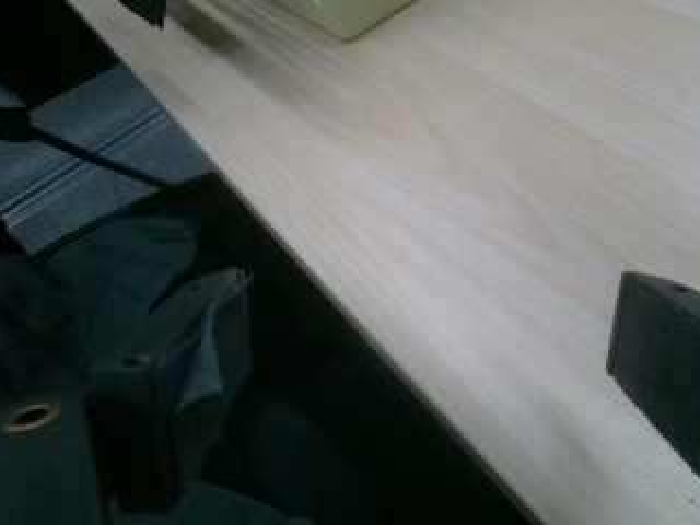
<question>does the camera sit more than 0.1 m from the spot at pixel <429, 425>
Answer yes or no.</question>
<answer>yes</answer>
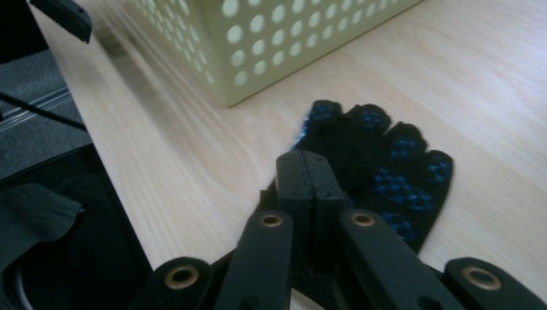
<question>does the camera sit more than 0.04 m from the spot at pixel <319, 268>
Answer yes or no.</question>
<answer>yes</answer>
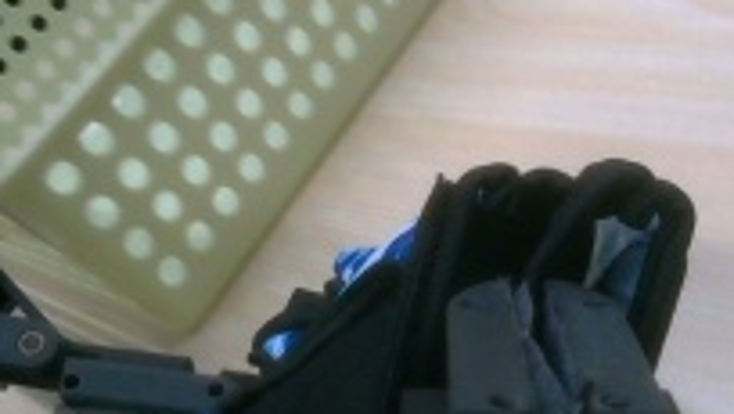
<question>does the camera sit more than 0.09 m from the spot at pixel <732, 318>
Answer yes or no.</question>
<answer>yes</answer>
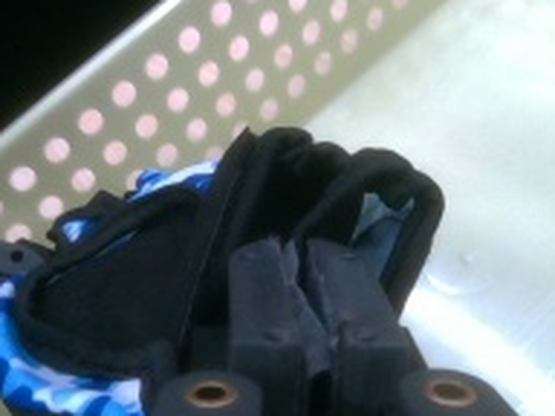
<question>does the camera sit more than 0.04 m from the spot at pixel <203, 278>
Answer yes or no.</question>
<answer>yes</answer>
